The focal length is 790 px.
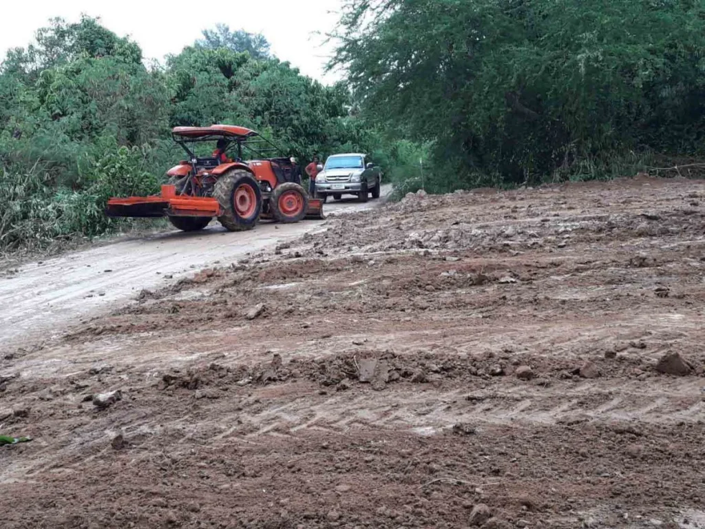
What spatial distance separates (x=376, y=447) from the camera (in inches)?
164

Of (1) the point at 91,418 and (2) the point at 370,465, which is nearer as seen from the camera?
(2) the point at 370,465

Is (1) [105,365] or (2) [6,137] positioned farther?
(2) [6,137]

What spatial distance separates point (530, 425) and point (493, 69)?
18614mm

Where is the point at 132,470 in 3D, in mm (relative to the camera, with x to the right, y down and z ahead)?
(-1141, 1070, 4086)

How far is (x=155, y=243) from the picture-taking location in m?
15.2

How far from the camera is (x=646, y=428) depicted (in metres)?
4.21

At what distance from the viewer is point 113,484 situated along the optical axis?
155 inches

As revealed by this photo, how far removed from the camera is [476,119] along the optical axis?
22547 mm

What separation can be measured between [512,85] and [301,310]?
1562 centimetres

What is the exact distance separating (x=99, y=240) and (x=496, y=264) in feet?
33.7

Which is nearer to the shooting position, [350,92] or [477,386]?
[477,386]

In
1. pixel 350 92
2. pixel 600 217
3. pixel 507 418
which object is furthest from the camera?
pixel 350 92

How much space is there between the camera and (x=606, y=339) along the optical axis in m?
5.76

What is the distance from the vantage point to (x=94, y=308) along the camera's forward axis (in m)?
9.01

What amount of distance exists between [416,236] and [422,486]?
858 cm

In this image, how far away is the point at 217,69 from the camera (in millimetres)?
30688

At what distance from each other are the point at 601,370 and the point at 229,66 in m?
29.4

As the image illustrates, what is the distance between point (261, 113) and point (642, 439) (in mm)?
27414

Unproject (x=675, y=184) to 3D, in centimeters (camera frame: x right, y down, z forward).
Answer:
(774, -190, 1886)

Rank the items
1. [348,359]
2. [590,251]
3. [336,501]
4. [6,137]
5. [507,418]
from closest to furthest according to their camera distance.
[336,501], [507,418], [348,359], [590,251], [6,137]

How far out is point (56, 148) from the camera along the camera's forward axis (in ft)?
59.1

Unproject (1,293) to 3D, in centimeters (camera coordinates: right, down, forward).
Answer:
(-462, 38, 1035)
